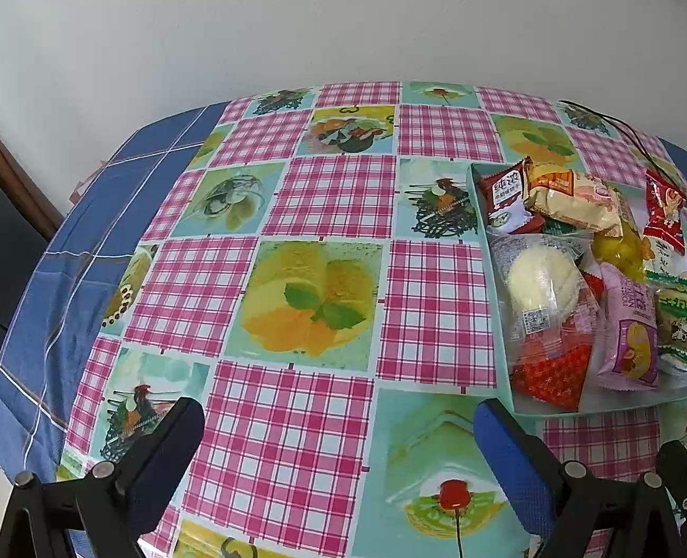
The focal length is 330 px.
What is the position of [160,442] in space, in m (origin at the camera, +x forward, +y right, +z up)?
(0.071, -0.051, -0.044)

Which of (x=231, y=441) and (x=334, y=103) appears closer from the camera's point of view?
(x=231, y=441)

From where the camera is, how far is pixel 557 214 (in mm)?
209

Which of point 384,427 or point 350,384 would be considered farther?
point 350,384

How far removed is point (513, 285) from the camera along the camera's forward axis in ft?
0.64

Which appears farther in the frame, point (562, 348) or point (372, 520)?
point (562, 348)

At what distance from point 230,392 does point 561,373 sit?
9.44 inches

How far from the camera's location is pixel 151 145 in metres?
0.50

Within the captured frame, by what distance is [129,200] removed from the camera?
0.40 metres

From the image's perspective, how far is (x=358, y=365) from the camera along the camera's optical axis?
21.8 cm

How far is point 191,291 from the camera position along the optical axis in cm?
27.9

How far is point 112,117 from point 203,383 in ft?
2.53

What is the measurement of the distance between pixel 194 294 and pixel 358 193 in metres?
0.18

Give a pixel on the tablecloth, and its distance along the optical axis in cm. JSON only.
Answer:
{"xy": [286, 284], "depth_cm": 26.7}

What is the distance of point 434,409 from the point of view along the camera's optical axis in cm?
19.3

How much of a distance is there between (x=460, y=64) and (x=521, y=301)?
0.43 metres

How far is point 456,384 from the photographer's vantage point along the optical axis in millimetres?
201

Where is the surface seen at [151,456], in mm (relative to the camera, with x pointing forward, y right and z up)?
(65, -51, -46)
